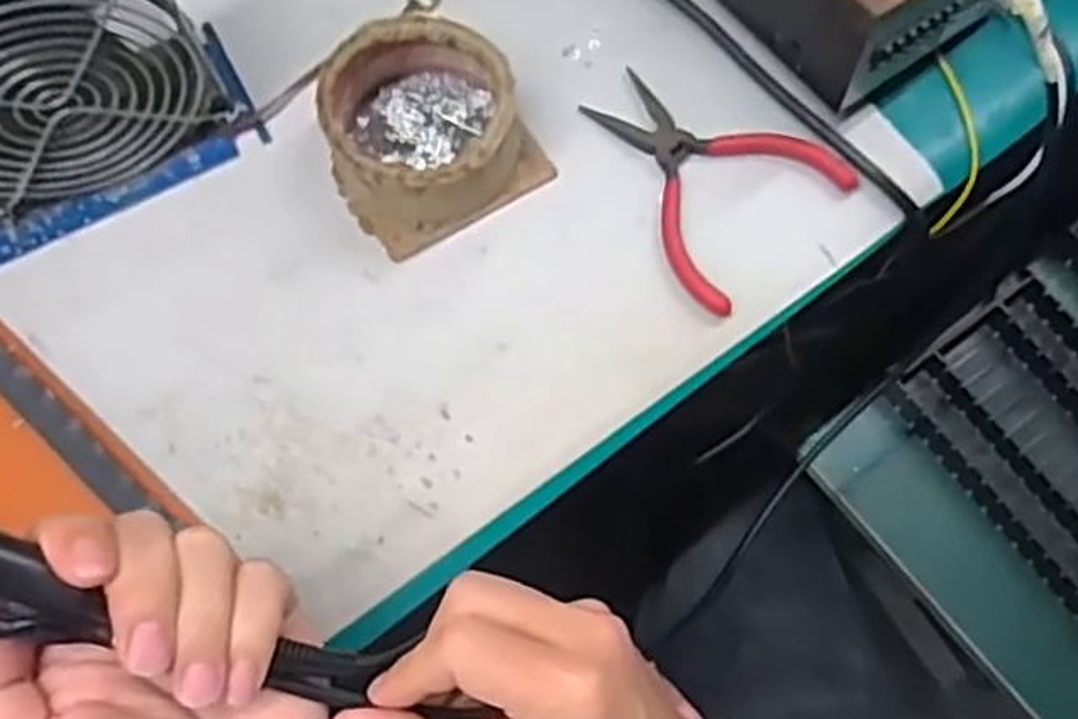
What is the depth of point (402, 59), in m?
0.424
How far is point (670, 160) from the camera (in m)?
0.462
